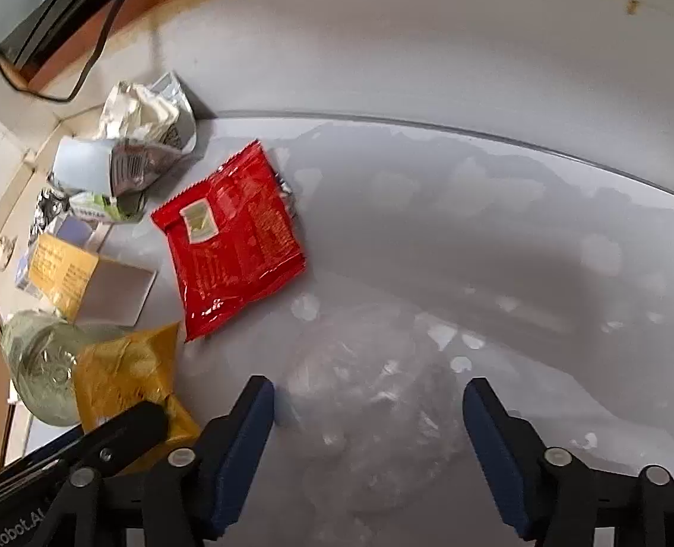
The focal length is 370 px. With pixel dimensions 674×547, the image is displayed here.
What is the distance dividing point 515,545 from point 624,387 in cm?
6.8

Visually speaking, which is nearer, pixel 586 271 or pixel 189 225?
pixel 586 271

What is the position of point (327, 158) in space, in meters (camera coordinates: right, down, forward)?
(-0.006, -0.061, 0.188)

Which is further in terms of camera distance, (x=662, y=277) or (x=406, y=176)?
(x=406, y=176)

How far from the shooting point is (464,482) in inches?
4.05

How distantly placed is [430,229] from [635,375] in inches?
4.06

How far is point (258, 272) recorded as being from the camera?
0.161 m

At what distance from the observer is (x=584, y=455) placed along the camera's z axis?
92 mm

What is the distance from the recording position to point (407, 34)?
0.148 m

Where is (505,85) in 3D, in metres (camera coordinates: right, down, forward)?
(0.079, -0.093, 0.147)

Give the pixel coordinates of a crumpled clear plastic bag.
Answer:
(370, 411)

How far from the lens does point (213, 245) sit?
0.176 metres

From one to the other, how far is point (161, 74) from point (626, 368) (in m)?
0.372

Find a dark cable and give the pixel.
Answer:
[103,43]

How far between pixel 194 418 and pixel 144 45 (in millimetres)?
285

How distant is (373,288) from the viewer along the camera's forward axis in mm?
146

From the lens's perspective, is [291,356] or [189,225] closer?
[291,356]

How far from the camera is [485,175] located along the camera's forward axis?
153 mm

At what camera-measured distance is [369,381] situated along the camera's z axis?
13.0 cm
